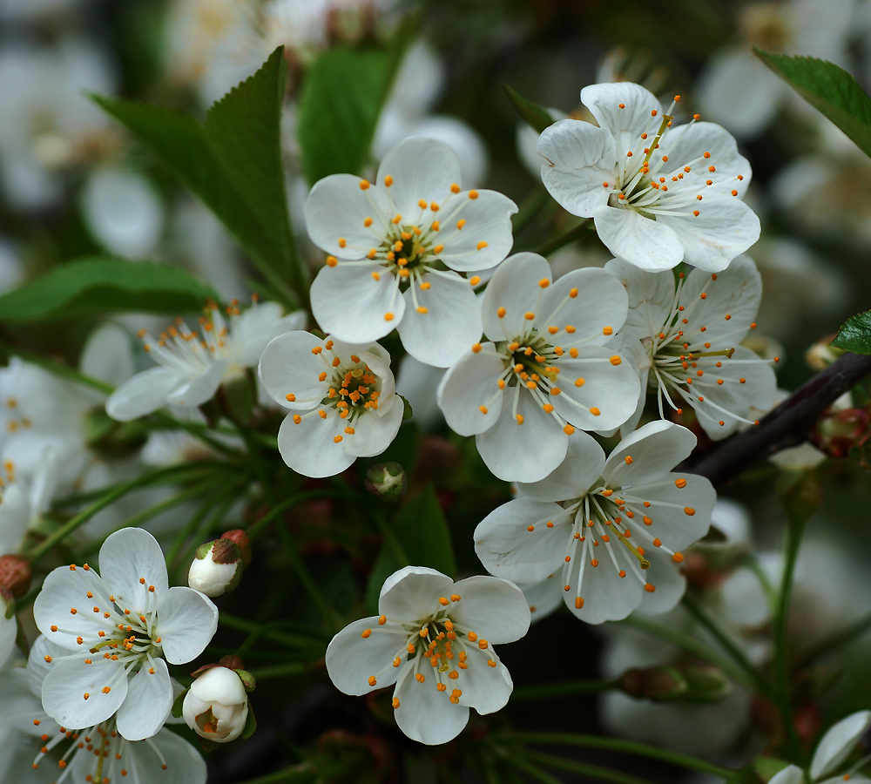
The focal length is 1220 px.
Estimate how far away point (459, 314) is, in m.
0.13
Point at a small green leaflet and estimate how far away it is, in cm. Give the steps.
Location: (415, 543)
Endpoints: (367, 605), (441, 507)
Span in pixels = √((441 − 367)² + (605 − 507)²) = 123 px
Actual span ≈ 1.4 cm
Distance = focal length × actual span ÷ span in pixels = 1220 × 1.4 ÷ 123 = 13.9 cm
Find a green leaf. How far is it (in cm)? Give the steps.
Location: (229, 165)
Endpoints: (161, 106), (306, 294)
Span in pixels = √((306 − 161)² + (294 − 106)²) = 237 px
Actual span ≈ 3.0 cm
Distance = focal length × actual span ÷ span in pixels = 1220 × 3.0 ÷ 237 = 15.4 cm
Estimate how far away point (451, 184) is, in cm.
13.4
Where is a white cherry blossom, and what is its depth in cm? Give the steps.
Location: (604, 524)
Endpoints: (488, 570), (709, 483)
Span in pixels = √((709 − 488)² + (570 − 483)²) = 238 px
Actual span ≈ 2.6 cm
Distance = focal length × actual span ÷ span in pixels = 1220 × 2.6 ÷ 238 = 13.3 cm
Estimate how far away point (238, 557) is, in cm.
13.2
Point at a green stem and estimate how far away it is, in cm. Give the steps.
Location: (782, 637)
Endpoints: (789, 515), (791, 760)
Span in pixels = √((791 − 789)² + (760 − 515)²) = 245 px
Actual span ≈ 3.1 cm
Distance = focal length × actual span ÷ span in pixels = 1220 × 3.1 ÷ 245 = 15.4 cm
